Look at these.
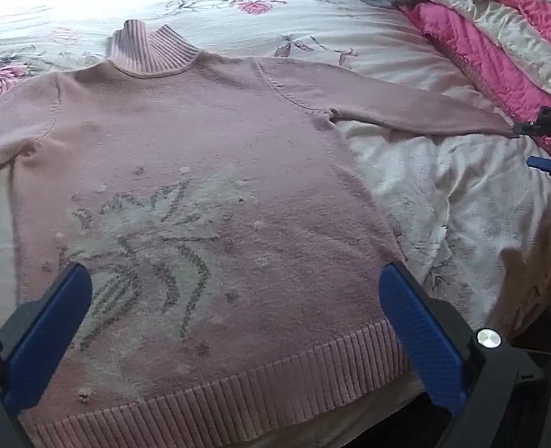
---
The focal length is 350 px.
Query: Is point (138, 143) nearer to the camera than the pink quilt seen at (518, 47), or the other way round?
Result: It looks like point (138, 143) is nearer.
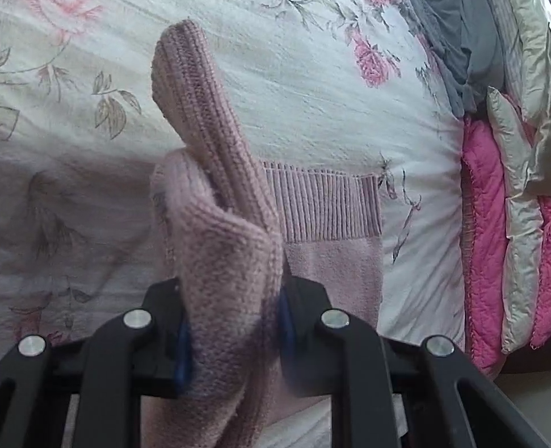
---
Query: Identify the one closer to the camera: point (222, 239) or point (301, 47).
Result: Closer: point (222, 239)
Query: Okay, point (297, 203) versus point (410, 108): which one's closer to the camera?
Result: That would be point (297, 203).
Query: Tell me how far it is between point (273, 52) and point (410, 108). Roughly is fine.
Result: Approximately 12 inches.
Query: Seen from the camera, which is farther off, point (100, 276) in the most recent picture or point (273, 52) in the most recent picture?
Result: Point (273, 52) in the most recent picture is the farther one.
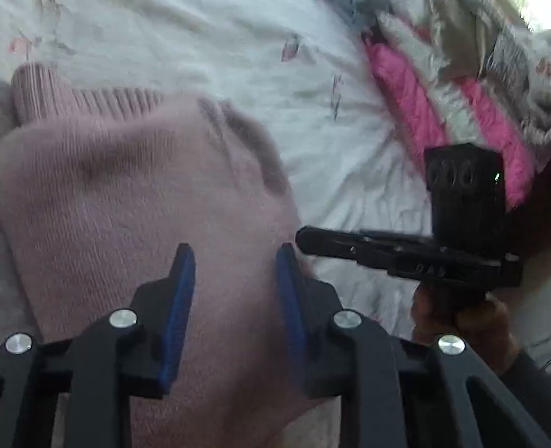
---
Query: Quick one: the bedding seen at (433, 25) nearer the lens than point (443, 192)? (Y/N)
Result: N.
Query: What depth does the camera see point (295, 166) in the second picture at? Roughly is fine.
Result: Somewhere near 14 inches.
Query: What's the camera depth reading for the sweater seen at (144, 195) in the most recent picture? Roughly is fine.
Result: About 6 inches from the camera.
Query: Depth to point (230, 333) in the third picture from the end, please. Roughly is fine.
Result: Somewhere near 13 inches.
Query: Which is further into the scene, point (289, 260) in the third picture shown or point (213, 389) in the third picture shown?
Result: The farther one is point (213, 389) in the third picture shown.
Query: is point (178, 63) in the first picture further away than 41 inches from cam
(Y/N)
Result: N.
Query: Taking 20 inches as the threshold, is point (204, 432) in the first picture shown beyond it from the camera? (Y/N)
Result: N.
